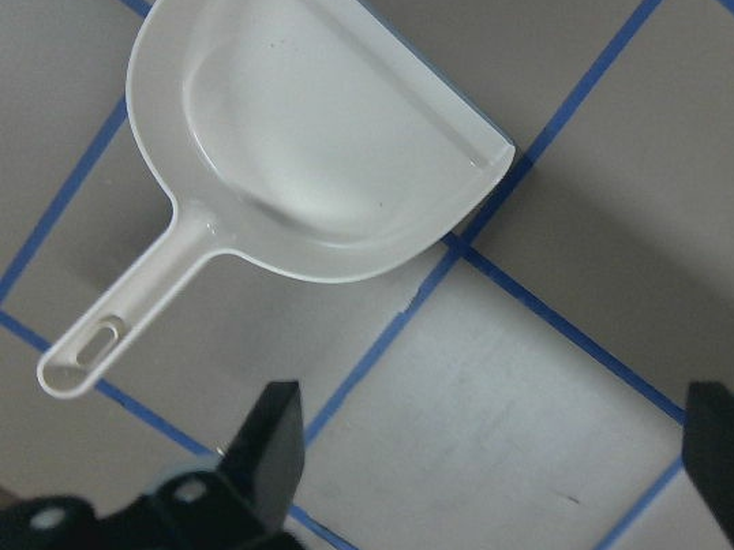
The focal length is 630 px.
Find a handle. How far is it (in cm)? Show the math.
Pixel: (107, 329)
Endpoints: (47, 391), (212, 218)
Span in the image = sqrt((212 - 47)**2 + (391 - 218)**2) = 239 px
Actual span ~ 16.8 cm
Depth = focal length * actual span / span in the image = 630 * 16.8 / 239 = 44.3 cm
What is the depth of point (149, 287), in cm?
43.6
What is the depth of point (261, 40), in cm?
41.5
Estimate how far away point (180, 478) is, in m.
0.10
